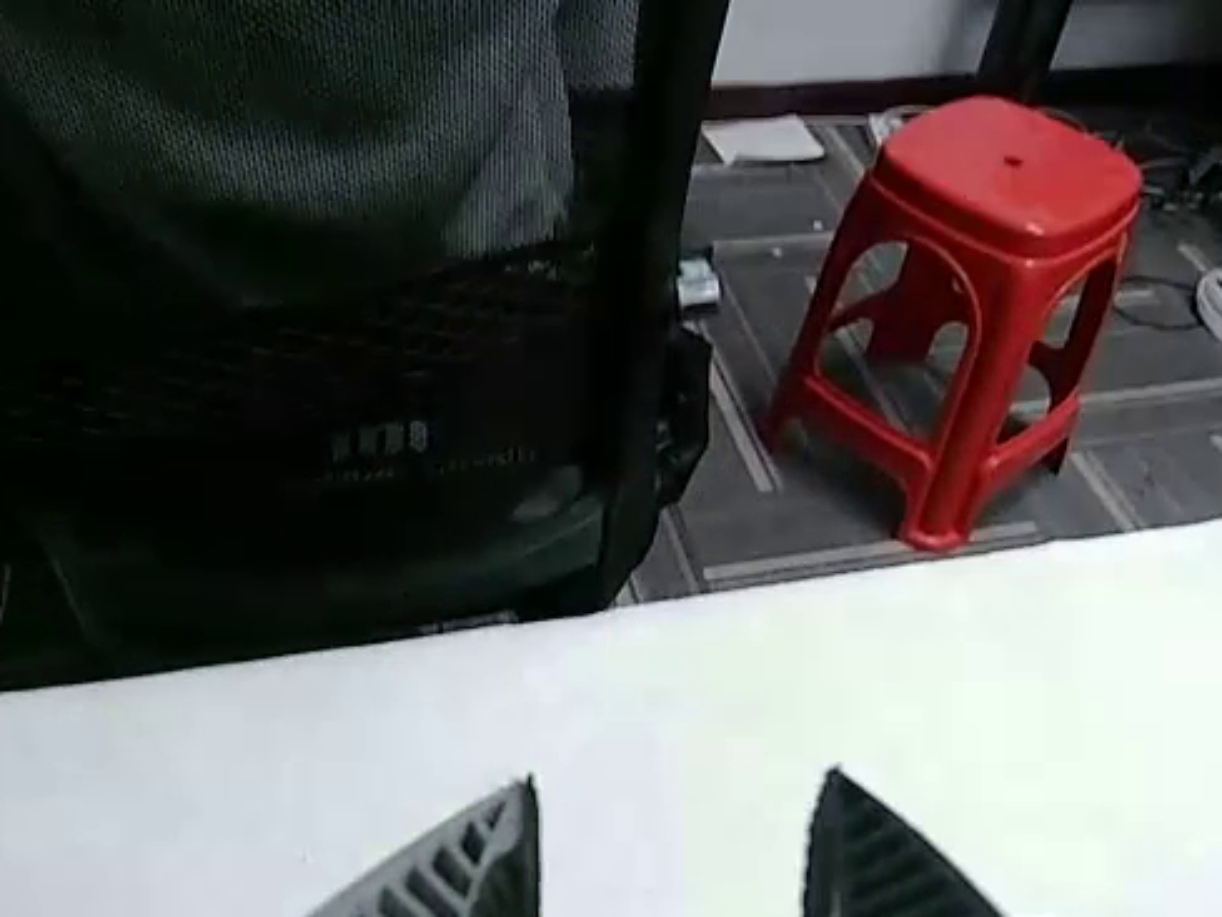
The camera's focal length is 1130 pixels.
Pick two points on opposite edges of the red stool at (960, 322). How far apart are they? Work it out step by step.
Physical span ~ 37.7 cm
Edges: (822, 270), (1082, 369)
Span in pixels = sqrt((1082 - 822)**2 + (369 - 270)**2) = 278 px
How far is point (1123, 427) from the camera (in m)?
1.705
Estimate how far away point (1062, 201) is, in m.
1.253
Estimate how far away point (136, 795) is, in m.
0.352
